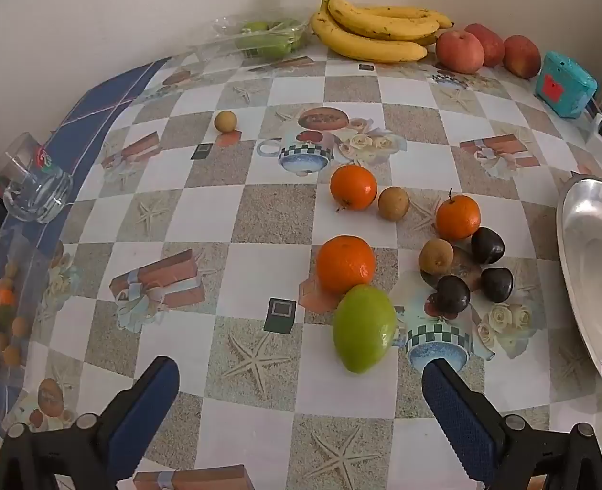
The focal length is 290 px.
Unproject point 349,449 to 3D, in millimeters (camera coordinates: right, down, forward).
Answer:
(32, 127, 150)

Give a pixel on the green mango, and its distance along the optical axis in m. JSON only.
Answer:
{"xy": [363, 328], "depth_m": 0.157}

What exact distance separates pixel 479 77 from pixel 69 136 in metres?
0.692

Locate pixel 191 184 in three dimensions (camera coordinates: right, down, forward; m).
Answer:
(-0.107, -0.061, 0.272)

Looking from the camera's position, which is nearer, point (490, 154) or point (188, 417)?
point (188, 417)

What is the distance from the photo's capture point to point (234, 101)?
326mm

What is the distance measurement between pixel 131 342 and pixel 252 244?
0.130 m

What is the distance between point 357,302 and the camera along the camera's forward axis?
0.164 m

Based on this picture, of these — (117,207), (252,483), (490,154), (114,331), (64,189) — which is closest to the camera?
(252,483)

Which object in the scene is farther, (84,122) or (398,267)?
(84,122)

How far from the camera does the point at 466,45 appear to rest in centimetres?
28.3

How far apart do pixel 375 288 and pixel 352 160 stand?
5.38 inches

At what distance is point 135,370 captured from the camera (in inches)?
7.48

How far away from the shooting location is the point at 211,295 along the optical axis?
212mm

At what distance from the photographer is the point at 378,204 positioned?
0.717 feet

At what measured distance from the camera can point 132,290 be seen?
22.3cm

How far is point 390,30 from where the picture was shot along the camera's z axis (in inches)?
11.98

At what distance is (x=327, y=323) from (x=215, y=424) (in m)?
0.106
